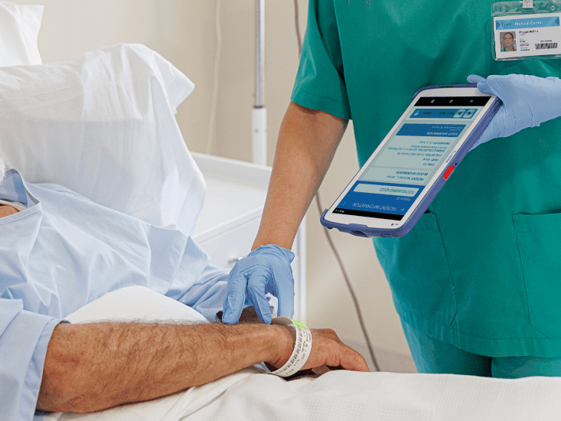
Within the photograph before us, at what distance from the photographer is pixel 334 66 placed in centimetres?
111

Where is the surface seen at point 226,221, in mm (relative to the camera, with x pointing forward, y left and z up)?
(1691, 126, -26)

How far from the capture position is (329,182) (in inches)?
95.2

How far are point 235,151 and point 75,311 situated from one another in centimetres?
151

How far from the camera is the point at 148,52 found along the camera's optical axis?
5.25 ft

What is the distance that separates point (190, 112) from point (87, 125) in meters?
1.02

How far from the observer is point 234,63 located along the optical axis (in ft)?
8.17

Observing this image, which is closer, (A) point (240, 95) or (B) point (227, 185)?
(B) point (227, 185)

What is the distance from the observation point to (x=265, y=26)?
240 cm

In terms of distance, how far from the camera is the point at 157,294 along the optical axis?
1.18 metres

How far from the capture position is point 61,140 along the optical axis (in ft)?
4.65

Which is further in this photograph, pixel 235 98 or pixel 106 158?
pixel 235 98

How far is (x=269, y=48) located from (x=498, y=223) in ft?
5.09

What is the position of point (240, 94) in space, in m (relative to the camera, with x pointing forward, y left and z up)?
(2.52, 0.14, 0.41)

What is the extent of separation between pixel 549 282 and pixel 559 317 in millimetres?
51

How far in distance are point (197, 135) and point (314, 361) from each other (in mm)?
1529

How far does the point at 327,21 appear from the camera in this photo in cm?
110

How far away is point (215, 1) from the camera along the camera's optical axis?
8.03 ft

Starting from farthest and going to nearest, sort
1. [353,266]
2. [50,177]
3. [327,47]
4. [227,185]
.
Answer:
1. [353,266]
2. [227,185]
3. [50,177]
4. [327,47]

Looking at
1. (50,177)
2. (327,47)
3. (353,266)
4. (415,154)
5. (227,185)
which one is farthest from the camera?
(353,266)

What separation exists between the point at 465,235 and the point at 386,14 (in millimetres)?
338

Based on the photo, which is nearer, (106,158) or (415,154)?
(415,154)

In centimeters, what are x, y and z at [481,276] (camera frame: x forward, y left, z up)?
(104, -29, -10)
